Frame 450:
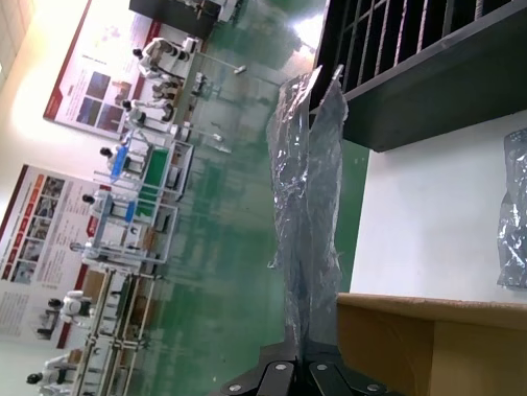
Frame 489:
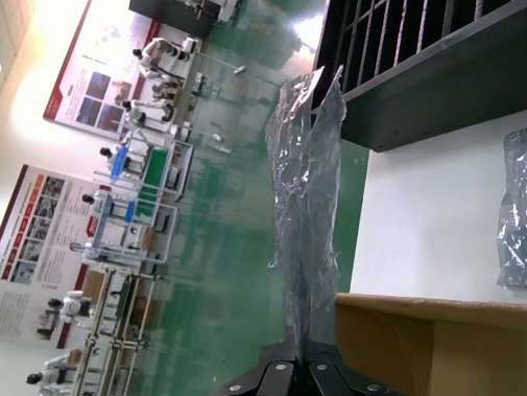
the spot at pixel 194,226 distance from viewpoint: 531 cm
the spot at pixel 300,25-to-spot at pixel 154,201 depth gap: 257 cm
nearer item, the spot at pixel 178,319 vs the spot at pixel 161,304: the spot at pixel 178,319
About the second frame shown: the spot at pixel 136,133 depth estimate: 649 cm
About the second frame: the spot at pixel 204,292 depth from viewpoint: 417 cm
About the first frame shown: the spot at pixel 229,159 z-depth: 463 cm
